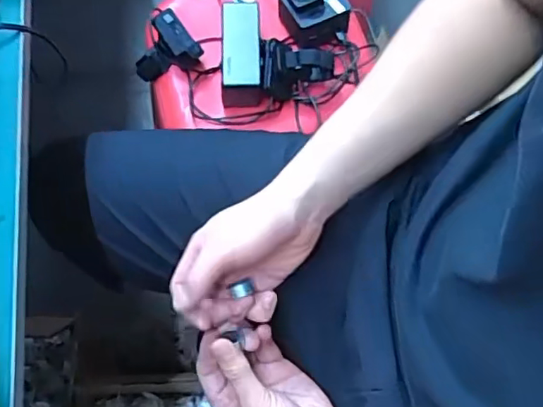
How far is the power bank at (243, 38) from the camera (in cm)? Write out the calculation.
Edge pixels: (241, 0), (241, 88)
Real span ≈ 11.2 cm
Apparent span = 88 − 0 = 88 px
Focal length ≈ 550 px
Distance from the camera = focal length × real span ÷ apparent span = 550 × 11.2 ÷ 88 = 70.0 cm
